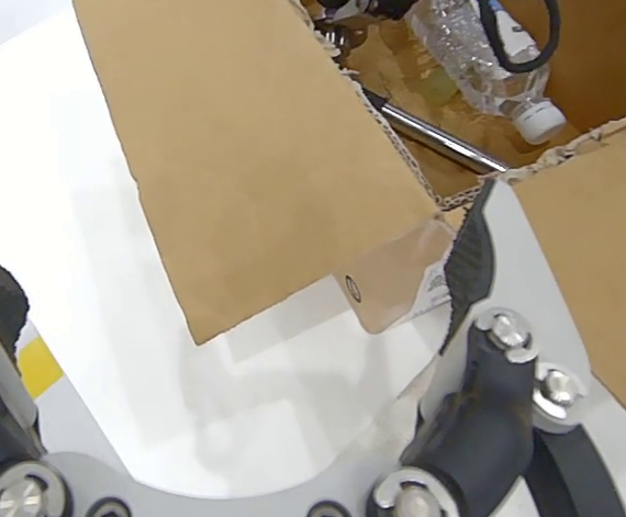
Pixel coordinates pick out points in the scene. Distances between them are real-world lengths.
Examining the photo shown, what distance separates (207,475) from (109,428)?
6.5 centimetres

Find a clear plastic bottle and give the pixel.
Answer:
[477,53]

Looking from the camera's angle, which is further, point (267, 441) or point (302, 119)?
point (267, 441)

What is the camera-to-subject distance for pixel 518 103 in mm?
419

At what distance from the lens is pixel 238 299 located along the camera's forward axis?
224 millimetres

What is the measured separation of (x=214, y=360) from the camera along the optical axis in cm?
34.3

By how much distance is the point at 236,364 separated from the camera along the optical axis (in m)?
0.343

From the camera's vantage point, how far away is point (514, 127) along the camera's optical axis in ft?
1.393

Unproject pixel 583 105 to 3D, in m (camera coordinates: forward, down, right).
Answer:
(0.419, -0.115, 0.204)

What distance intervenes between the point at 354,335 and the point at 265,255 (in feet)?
0.474

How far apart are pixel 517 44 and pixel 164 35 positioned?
0.277m

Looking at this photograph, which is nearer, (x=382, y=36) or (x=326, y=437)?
(x=326, y=437)

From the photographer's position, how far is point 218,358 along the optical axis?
343mm

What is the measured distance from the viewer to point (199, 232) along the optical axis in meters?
0.236

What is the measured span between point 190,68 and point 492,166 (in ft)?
0.823

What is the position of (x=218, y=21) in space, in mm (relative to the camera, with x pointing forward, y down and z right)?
(269, -129, -50)

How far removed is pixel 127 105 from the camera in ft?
0.870
